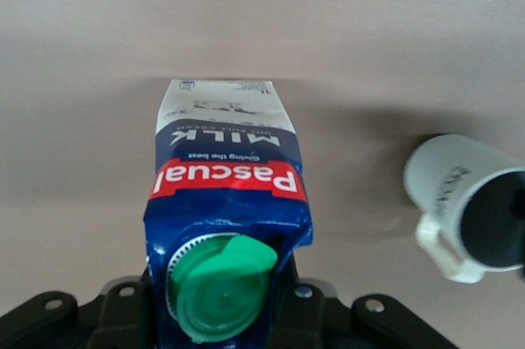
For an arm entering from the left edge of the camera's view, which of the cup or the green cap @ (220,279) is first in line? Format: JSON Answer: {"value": "the green cap"}
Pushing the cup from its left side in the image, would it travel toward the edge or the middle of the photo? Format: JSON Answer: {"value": "the edge"}
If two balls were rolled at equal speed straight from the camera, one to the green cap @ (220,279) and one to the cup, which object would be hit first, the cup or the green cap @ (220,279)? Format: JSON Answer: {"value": "the green cap"}
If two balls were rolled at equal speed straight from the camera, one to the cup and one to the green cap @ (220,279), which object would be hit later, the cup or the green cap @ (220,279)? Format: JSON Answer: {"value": "the cup"}
